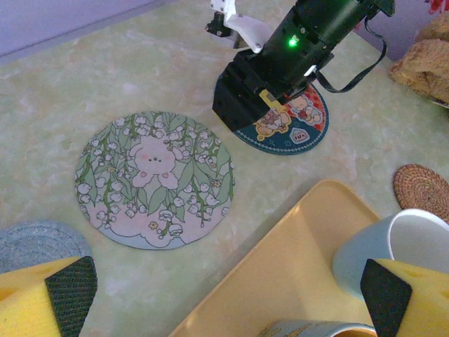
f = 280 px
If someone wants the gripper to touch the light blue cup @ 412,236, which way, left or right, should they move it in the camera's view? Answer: Right
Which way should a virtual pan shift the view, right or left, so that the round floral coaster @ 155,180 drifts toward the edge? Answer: Right
